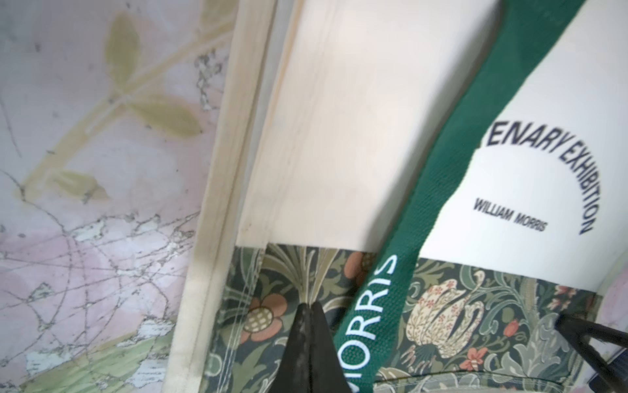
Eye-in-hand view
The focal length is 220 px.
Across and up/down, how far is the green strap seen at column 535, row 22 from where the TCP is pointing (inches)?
right: 3.2 inches, up: 4.0 inches

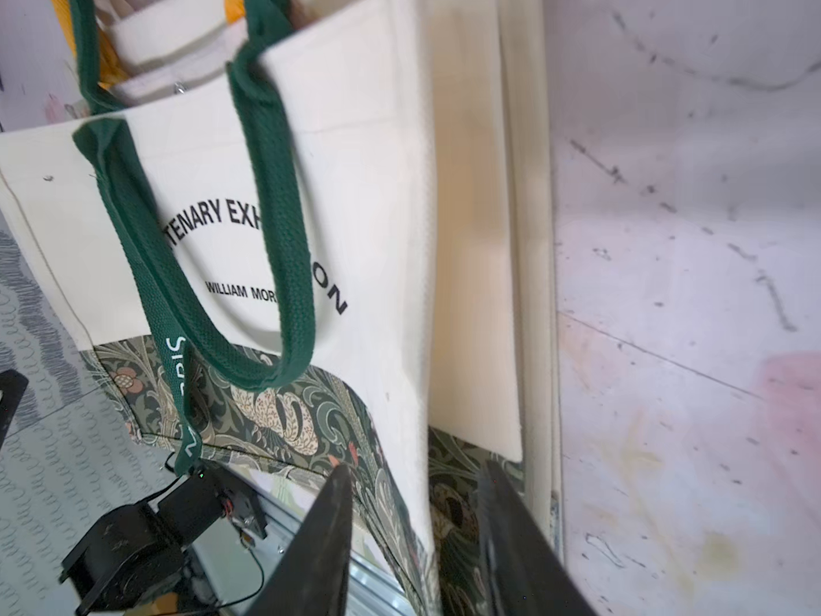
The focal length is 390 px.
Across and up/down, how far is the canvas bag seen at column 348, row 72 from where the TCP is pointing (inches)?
left: 0.7 inches, up: 3.3 inches

